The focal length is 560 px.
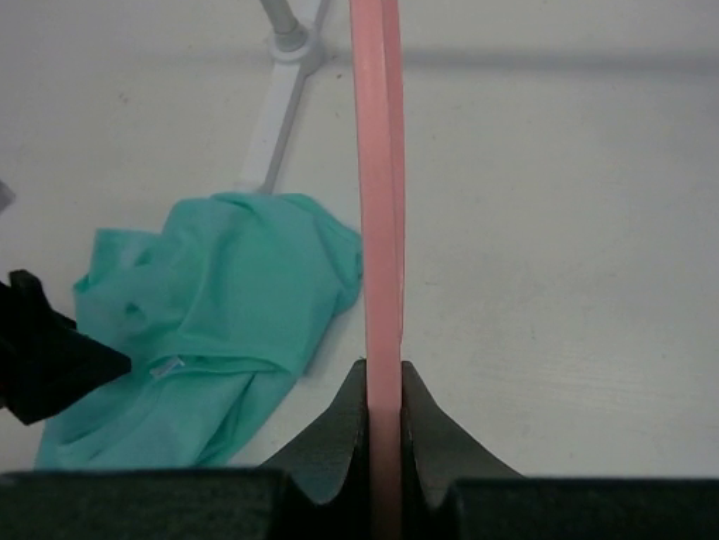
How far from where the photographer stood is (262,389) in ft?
1.599

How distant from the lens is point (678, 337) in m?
0.422

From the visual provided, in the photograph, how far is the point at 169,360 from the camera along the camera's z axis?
48.3 cm

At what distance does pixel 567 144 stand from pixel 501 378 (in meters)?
0.224

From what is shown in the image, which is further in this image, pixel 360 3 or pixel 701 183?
pixel 701 183

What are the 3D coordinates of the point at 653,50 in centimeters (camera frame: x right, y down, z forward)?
(27.7, -20.7, 51.1)

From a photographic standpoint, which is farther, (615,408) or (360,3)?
(615,408)

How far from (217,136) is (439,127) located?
0.793ft

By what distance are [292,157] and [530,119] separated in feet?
0.784

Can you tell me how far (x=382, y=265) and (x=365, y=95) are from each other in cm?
3.4

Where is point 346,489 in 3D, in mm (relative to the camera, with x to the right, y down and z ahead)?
(-2, 28, 70)

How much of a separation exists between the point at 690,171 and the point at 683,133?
3.8 cm

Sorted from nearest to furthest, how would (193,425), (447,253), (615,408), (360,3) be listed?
(360,3), (615,408), (193,425), (447,253)

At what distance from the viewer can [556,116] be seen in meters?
0.515

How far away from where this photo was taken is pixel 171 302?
19.25 inches

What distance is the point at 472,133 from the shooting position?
533 millimetres

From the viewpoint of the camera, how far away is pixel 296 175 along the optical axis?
57.0 cm

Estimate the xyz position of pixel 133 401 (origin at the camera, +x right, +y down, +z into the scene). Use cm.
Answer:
(-19.4, 11.3, 48.3)

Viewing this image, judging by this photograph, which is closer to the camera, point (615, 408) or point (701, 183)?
point (615, 408)

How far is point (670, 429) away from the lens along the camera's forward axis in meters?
0.402

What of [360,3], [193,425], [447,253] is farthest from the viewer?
[447,253]

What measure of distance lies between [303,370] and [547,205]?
0.263 metres

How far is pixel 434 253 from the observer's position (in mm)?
503
